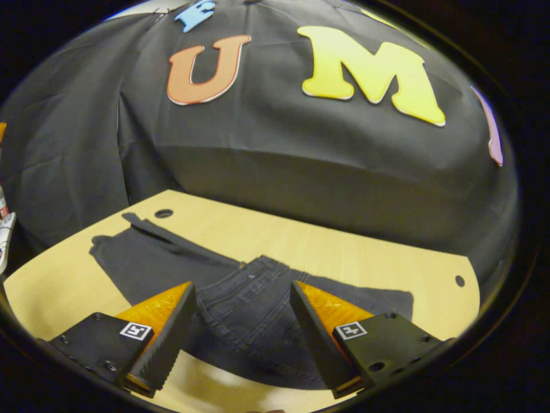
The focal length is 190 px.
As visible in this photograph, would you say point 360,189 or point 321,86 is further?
point 360,189

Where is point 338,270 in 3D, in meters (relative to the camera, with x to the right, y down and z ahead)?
(0.129, 0.139, 0.329)

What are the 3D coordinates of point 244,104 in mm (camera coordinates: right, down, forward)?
(-62, -288, 386)

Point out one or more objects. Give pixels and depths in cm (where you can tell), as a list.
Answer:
- jeans (150, 264)
- desk (351, 252): 39.1 cm
- waist (242, 281)
- cuffs (110, 244)

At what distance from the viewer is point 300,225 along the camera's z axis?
0.482m

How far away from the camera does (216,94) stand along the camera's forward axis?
1.276ft

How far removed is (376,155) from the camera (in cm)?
35.8

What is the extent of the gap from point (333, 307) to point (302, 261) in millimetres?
250

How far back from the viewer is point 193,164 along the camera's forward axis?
518mm

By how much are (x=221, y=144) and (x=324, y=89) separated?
304 millimetres

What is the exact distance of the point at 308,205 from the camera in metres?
0.496

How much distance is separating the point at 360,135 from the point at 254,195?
34.3 cm

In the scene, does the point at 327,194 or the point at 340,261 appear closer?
the point at 340,261

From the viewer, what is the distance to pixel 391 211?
43.0cm

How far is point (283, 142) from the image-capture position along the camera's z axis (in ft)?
1.314

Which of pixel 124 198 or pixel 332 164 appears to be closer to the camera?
pixel 332 164

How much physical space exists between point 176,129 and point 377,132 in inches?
21.71

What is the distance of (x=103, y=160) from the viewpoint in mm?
522
